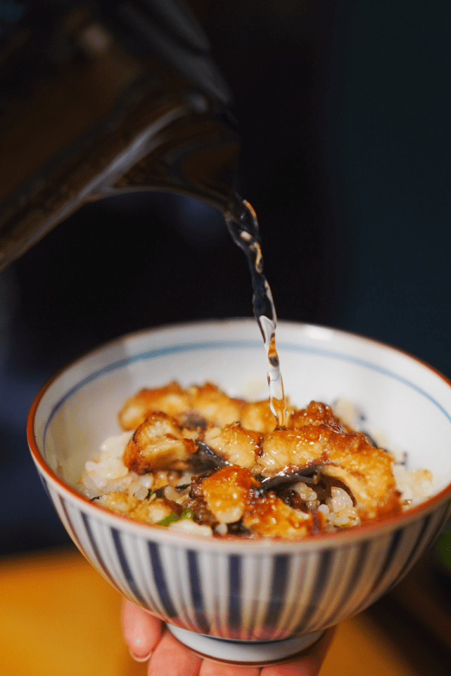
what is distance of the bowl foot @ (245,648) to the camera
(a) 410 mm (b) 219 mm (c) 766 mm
(b)
